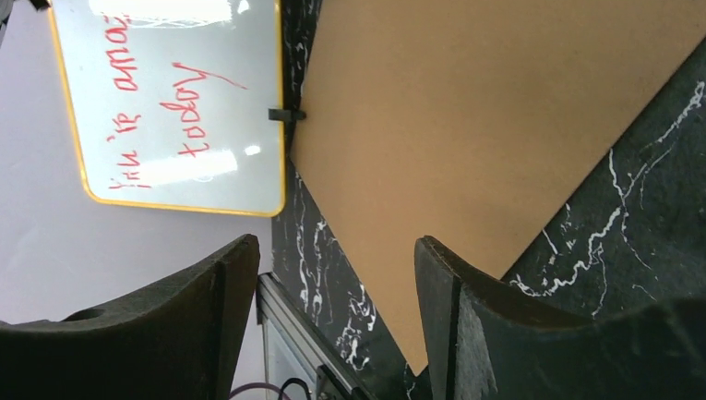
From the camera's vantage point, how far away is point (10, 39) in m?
0.439

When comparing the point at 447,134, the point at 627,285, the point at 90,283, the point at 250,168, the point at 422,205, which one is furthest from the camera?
the point at 90,283

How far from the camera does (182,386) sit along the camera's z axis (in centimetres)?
8.3

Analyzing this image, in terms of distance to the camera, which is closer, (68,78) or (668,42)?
(668,42)

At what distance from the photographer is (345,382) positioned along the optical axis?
46.9 cm

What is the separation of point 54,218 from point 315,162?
35.3cm

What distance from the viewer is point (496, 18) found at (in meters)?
0.230

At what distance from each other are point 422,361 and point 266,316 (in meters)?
0.429

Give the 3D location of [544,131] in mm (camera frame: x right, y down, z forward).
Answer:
(104, -37, 215)

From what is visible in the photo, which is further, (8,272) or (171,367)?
(8,272)

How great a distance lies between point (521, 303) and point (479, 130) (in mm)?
188

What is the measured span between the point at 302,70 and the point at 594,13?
1.073ft

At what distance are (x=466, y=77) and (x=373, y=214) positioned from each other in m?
0.156

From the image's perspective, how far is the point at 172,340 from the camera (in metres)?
0.079

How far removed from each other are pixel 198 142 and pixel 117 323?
1.479 ft

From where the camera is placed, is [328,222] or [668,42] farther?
[328,222]

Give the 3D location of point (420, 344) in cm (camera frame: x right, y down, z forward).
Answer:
(5.6, 12.0, 33.4)

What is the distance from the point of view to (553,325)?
6.3 cm

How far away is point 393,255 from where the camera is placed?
0.349m

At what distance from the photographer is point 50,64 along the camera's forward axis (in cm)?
46.2

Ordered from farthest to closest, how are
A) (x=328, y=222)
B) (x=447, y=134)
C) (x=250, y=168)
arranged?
(x=250, y=168), (x=328, y=222), (x=447, y=134)

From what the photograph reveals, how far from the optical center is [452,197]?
11.04 inches

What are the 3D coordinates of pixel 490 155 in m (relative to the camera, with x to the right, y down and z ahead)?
(0.086, -0.028, 0.248)
